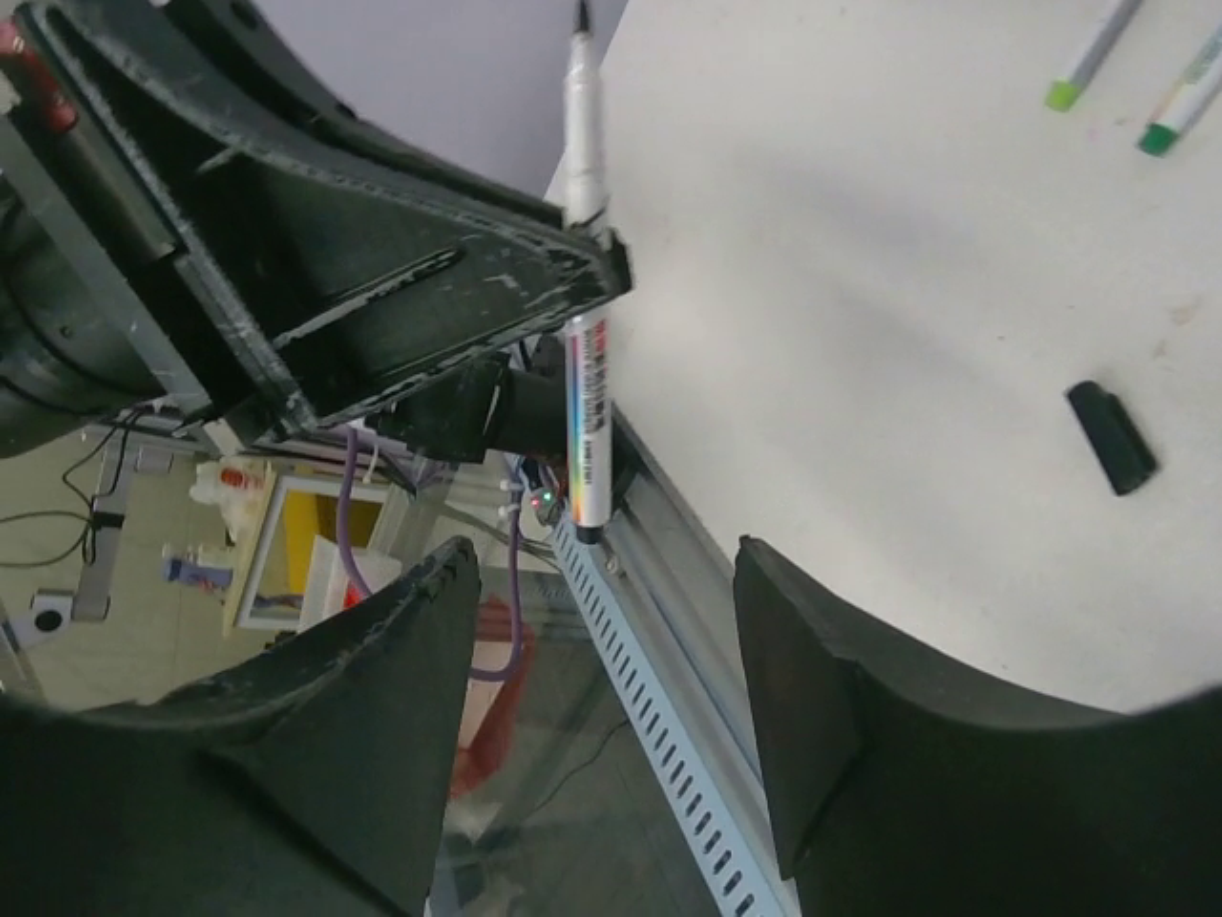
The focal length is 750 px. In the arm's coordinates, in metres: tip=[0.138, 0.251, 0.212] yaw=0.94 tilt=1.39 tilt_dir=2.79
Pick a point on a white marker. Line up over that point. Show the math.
White marker: pixel (1190, 96)
Where the gripper would land: (1080, 629)
Error right in the image ≈ 0.075 m
Error up in the image ≈ 0.167 m
Image right, in the arm's axes = (cos(yaw), sin(yaw)) = (cos(0.94), sin(0.94)) = (0.590, 0.808)
Image up, in the arm's axes = (-sin(yaw), cos(yaw)) = (-0.808, 0.590)
Move = error right × image right + error up × image up = 0.075 × (0.590, 0.808) + 0.167 × (-0.808, 0.590) = (-0.091, 0.159) m
New position = tip + move = (0.138, 0.251) + (-0.091, 0.159) = (0.047, 0.410) m
Length of the move = √((-0.091)² + 0.159²) = 0.183 m
Lined up to begin with (within 0.02 m)? 0.183 ≥ 0.02, so no
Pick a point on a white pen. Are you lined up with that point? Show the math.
White pen: pixel (583, 85)
Where the gripper would land: (1080, 629)
Error right in the image ≈ 0.014 m (measured in the arm's xy plane; from this camera angle, the point appears left of the landing spot)
Error up in the image ≈ 0.101 m
Image right, in the arm's axes = (cos(yaw), sin(yaw)) = (cos(0.94), sin(0.94)) = (0.590, 0.808)
Image up, in the arm's axes = (-sin(yaw), cos(yaw)) = (-0.808, 0.590)
Move = error right × image right + error up × image up = 0.014 × (0.590, 0.808) + 0.101 × (-0.808, 0.590) = (-0.073, 0.071) m
New position = tip + move = (0.138, 0.251) + (-0.073, 0.071) = (0.065, 0.322) m
Length of the move = √((-0.073)² + 0.071²) = 0.102 m
Lined up (within 0.02 m)? 0.102 ≥ 0.02, so no
